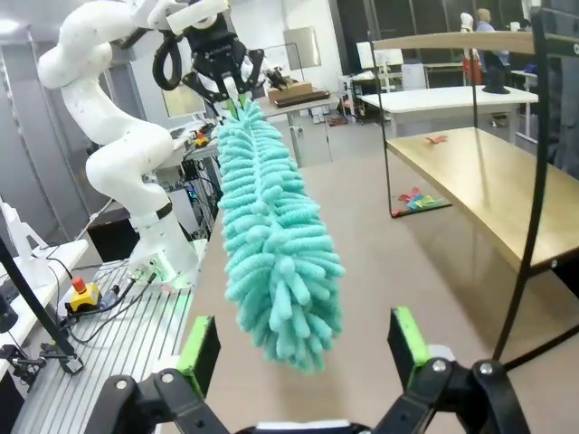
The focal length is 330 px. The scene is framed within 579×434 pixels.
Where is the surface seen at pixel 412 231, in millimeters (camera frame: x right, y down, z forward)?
(232, 10, 590)

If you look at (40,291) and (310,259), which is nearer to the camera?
(310,259)

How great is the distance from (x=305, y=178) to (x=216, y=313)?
1.731 feet

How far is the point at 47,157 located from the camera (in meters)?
3.090

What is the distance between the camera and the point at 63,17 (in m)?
2.676

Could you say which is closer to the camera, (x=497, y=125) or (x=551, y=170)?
(x=551, y=170)

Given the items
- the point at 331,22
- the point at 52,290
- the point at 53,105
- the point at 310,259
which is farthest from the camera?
the point at 331,22

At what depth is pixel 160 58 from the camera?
44.4 centimetres

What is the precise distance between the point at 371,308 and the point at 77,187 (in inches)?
174.10

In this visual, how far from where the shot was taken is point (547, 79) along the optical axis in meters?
0.145

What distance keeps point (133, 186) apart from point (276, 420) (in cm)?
61.7

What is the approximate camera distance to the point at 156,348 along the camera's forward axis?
25.52 inches

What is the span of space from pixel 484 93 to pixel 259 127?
2.068 metres

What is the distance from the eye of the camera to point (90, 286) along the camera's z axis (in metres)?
0.815

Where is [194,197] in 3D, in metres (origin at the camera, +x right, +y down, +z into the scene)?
(-0.716, -0.213, 2.383)

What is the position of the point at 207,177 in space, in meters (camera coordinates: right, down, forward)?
(-0.651, -0.382, 2.509)

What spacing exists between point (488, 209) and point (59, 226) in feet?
13.718

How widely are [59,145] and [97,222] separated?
2.147 metres

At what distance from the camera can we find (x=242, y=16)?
202.49 inches

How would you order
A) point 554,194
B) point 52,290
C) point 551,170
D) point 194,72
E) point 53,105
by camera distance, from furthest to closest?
point 53,105 → point 52,290 → point 194,72 → point 551,170 → point 554,194

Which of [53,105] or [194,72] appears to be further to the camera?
[53,105]

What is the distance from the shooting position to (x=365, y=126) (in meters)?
4.767

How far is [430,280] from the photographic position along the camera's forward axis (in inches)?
18.31
